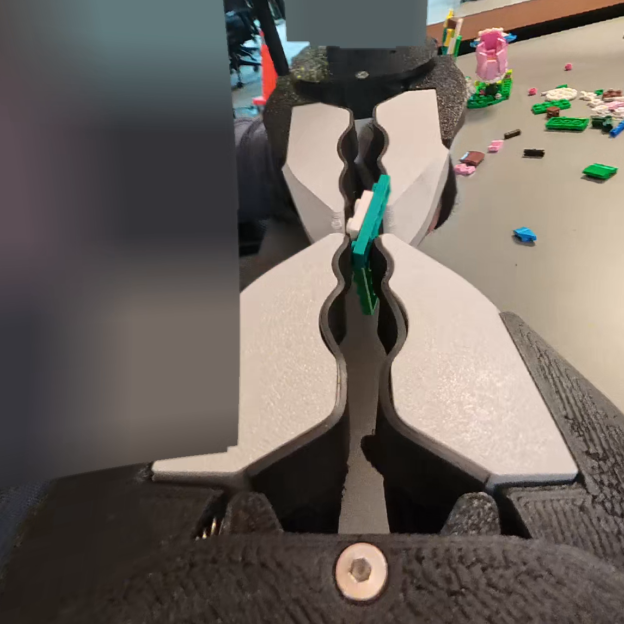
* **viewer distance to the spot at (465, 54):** 0.58m
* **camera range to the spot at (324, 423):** 0.07m
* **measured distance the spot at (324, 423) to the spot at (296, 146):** 0.14m
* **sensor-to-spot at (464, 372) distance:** 0.08m
